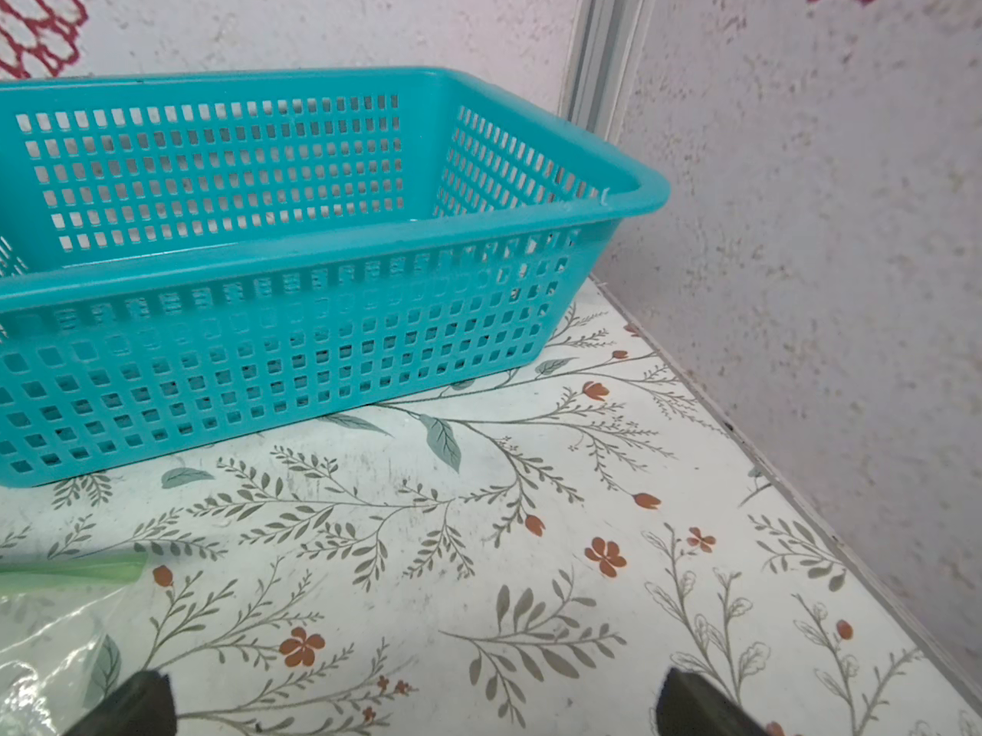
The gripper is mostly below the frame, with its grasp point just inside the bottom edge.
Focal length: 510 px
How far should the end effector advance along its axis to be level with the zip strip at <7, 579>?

approx. 83 mm

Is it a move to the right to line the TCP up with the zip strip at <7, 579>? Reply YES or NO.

NO

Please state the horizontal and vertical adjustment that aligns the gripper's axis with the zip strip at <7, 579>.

left 156 mm / down 52 mm

